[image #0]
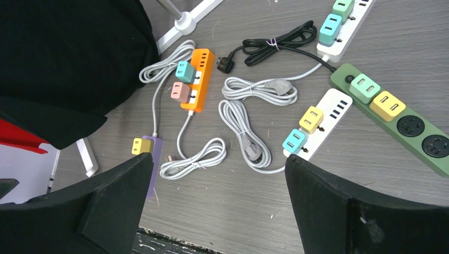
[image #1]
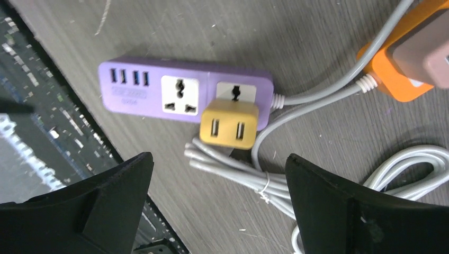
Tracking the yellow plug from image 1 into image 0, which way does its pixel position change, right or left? right
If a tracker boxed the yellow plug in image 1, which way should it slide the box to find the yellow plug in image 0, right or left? right
